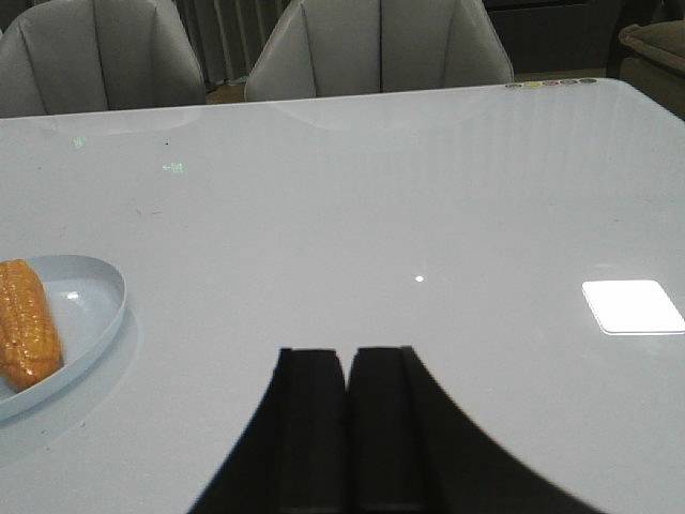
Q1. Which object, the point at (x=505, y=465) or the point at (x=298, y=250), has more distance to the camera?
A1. The point at (x=298, y=250), I'd say.

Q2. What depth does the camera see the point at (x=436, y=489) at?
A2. About 6.9 cm from the camera.

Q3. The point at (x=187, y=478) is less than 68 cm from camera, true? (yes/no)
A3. Yes

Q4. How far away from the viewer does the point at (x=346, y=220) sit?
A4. Somewhere near 51.7 cm.

